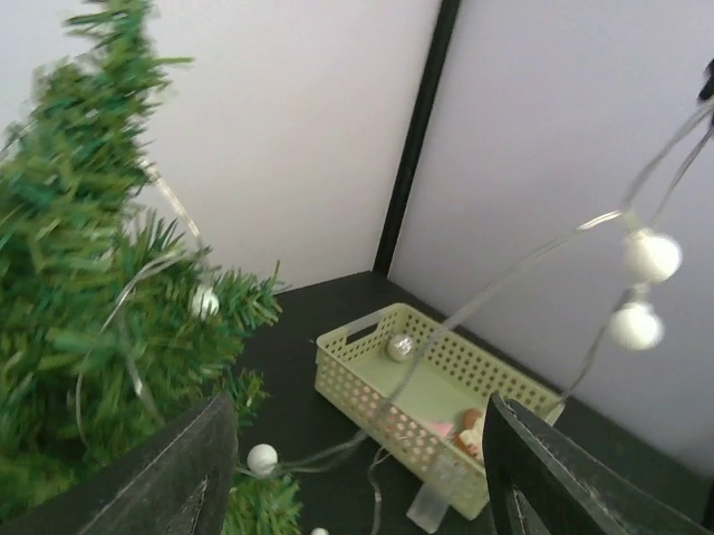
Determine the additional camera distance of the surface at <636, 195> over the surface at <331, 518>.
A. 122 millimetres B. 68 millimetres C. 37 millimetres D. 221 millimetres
D
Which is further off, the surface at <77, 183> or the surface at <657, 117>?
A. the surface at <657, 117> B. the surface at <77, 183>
A
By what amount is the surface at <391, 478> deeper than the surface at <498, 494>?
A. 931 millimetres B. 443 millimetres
B
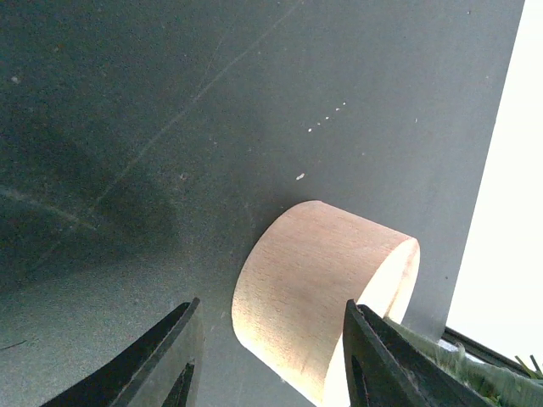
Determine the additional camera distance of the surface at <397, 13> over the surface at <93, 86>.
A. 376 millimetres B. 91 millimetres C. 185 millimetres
B
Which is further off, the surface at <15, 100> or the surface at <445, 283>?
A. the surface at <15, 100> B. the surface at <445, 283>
B
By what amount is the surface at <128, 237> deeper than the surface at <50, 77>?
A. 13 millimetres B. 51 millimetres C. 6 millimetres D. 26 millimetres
D
